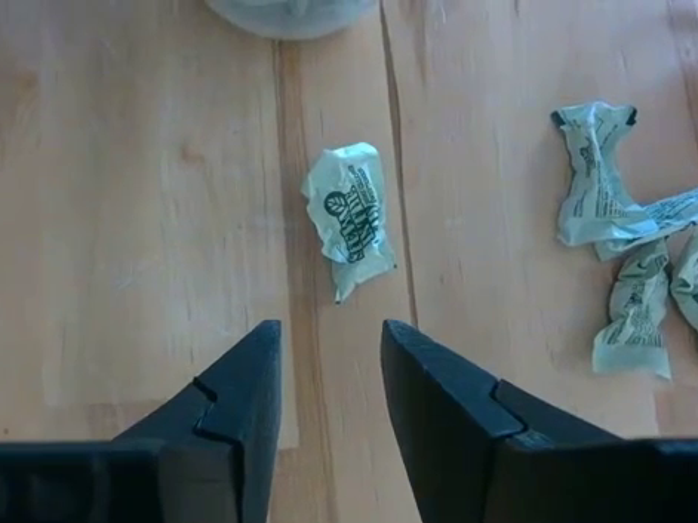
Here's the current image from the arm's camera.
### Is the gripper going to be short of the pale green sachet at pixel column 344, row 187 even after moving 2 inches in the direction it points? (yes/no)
Yes

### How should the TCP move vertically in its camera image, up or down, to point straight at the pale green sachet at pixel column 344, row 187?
up

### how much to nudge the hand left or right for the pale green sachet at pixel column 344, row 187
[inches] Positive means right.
+0.2

